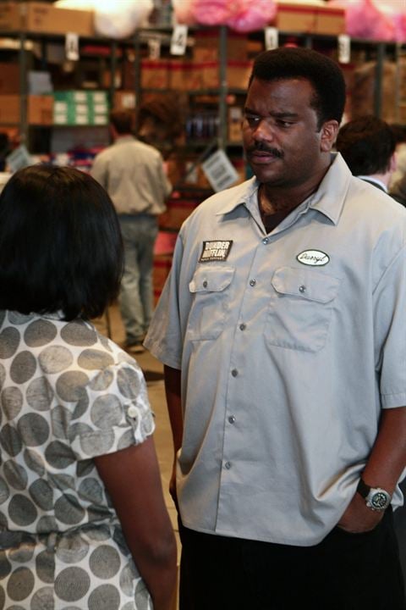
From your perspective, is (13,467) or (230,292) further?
(230,292)

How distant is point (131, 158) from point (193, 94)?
998mm

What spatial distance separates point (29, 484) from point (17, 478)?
0.09ft

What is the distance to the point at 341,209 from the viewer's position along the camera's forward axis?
6.53ft

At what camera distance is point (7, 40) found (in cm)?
919

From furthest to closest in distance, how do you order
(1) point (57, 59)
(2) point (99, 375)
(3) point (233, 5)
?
1. (1) point (57, 59)
2. (3) point (233, 5)
3. (2) point (99, 375)

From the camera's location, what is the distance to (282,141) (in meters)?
1.97

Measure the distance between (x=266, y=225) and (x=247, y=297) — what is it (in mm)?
190

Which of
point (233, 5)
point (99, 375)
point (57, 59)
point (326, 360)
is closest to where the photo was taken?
point (99, 375)

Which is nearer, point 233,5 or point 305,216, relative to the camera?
point 305,216

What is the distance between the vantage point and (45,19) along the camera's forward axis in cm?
833

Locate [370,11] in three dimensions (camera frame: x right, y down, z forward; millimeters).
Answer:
(1487, -2609, 8359)

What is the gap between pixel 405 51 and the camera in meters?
9.29

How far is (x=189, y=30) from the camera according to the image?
26.5 feet

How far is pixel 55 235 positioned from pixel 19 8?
286 inches

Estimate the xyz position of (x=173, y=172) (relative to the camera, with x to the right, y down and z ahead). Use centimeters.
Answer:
(-24, -110, 784)

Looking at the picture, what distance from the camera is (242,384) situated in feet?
6.41

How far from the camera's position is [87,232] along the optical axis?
155cm

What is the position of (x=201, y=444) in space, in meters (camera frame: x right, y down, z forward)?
(0.00, 0.30, 2.05)

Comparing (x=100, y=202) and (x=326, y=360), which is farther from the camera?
(x=326, y=360)

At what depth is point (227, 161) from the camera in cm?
683

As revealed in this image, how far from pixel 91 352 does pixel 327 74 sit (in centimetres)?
88

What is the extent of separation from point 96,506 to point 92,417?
165 mm
